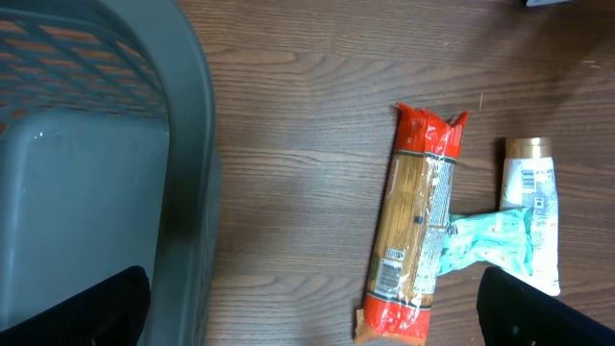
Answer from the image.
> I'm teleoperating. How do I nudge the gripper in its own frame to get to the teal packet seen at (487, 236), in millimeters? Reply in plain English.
The hand-frame displacement from the fingertips to the teal packet seen at (487, 236) is 224 millimetres right, 169 millimetres down and 244 millimetres forward.
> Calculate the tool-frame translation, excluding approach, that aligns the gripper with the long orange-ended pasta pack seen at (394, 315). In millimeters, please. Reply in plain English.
You point straight at the long orange-ended pasta pack seen at (394, 315) after moving 104 millimetres right and 247 millimetres down.
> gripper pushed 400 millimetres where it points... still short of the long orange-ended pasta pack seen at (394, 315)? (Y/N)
N
